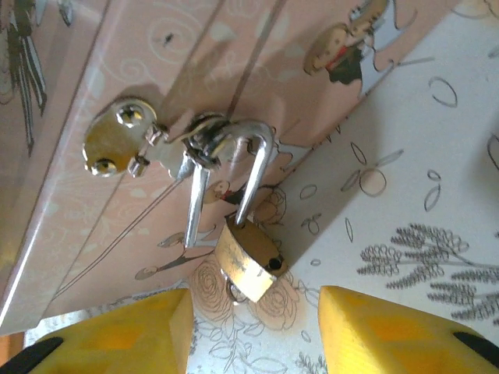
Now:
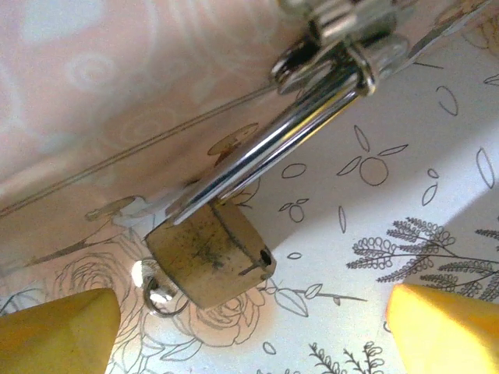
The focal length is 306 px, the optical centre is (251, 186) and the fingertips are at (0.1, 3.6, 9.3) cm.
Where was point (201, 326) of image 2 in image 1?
[262, 312]
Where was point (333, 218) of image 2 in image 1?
[341, 229]
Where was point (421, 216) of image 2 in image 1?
[425, 222]
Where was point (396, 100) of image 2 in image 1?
[385, 108]
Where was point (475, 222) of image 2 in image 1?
[490, 226]
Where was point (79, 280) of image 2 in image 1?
[202, 277]
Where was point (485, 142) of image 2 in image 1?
[496, 127]
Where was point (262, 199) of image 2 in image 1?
[289, 218]
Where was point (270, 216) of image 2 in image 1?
[295, 231]
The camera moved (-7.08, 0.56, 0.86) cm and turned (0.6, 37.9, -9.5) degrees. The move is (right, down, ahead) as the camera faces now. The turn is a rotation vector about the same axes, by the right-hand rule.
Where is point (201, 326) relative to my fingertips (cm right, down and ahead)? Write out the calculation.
Match in image 1: (262, 312)
Lens distortion: small
Corrected for the turn = (262, 312) rotated by (-0.6, -37.9, 9.5) degrees = (-1, 330)
Shift in x = -1 - 201 = -202 px
Pixels from centre = -1 - 251 = -252 px
Depth = (focal length × move right - pixels from centre × move ahead) / shift = (306 × (-7.08) - (-252) × 0.86) / (-202) = (-2166.48 - (-216.72)) / (-202) = -1949.76 / (-202) = 9.7 cm
Right of the camera = (x - centre x) × depth / focal length = (201 - 251) × 9.7 / 306 = -1.6 cm
Down from the camera = (y - centre y) × depth / focal length = (326 - 186) × 9.7 / 306 = 4.4 cm
Offset = (right, down, depth) - fingertips = (-1.6, 4.4, 9.7) - (0.1, 3.6, 9.3) = (-1.7, 0.8, 0.4) cm
Between the fingers? yes
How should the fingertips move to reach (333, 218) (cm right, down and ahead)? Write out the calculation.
Match in image 1: (341, 229)
Lens distortion: small
Corrected for the turn = (341, 229) rotated by (-0.6, -37.9, 9.5) degrees = (122, 231)
Shift in x = 122 - 333 = -211 px
Pixels from centre = 122 - 251 = -129 px
Depth = (focal length × move right - pixels from centre × move ahead) / shift = (306 × (-7.08) - (-129) × 0.86) / (-211) = (-2166.48 - (-110.94)) / (-211) = -2055.54 / (-211) = 9.7 cm
Right of the camera = (x - centre x) × depth / focal length = (333 - 251) × 9.7 / 306 = 2.6 cm
Down from the camera = (y - centre y) × depth / focal length = (218 - 186) × 9.7 / 306 = 1.0 cm
Offset = (right, down, depth) - fingertips = (2.6, 1.0, 9.7) - (0.1, 3.6, 9.3) = (2.5, -2.6, 0.4) cm
Between the fingers? no
